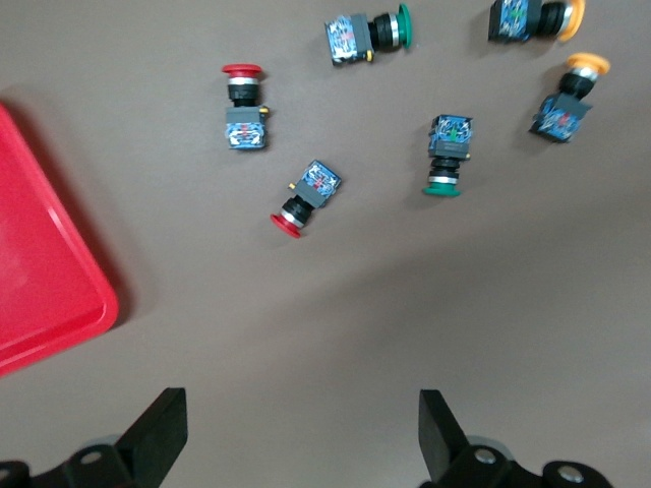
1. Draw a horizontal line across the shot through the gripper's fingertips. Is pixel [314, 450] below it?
yes
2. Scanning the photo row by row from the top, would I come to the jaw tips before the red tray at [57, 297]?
no
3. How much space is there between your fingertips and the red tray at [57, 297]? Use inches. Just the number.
15.8
